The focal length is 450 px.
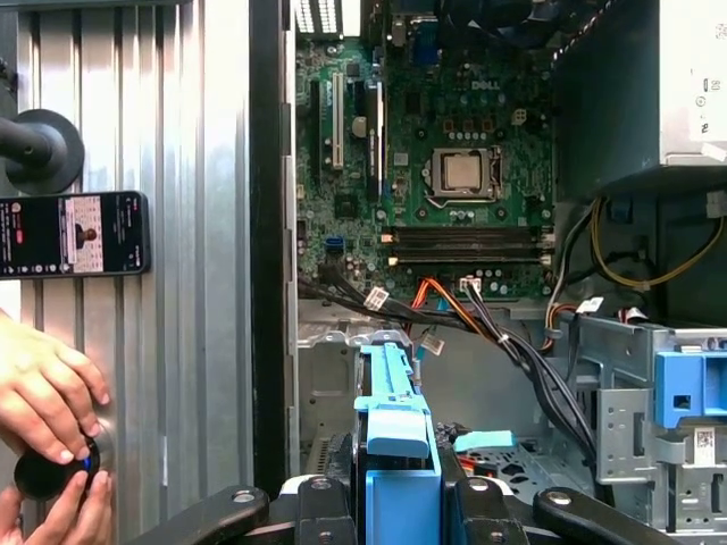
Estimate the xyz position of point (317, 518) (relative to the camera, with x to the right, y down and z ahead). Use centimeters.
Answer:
(-1.0, 5.1, 9.5)

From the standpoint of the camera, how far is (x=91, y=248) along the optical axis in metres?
0.421

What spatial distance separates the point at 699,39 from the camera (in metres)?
0.282

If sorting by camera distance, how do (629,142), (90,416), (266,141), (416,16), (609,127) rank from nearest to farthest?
1. (266,141)
2. (629,142)
3. (609,127)
4. (416,16)
5. (90,416)

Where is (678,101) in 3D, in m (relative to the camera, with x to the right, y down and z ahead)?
(0.200, -0.112, 0.282)

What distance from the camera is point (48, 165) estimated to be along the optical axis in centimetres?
42.3

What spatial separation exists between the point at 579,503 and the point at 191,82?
0.463 m

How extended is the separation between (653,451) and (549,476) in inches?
4.15

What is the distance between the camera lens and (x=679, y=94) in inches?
11.10

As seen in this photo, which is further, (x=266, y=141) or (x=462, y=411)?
(x=462, y=411)

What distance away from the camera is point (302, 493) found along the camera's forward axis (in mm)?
108

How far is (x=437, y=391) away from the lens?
44.3cm

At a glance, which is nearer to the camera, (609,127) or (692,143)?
(692,143)

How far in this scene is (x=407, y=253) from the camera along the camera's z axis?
0.409 meters

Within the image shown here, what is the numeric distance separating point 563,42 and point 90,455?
578 millimetres

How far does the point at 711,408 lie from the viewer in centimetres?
27.7

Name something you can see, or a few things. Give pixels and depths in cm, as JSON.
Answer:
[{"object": "phone", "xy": [74, 233], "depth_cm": 42.2}, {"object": "blue handle", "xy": [392, 436], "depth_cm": 12.4}]

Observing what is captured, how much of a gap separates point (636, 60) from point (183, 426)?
489mm
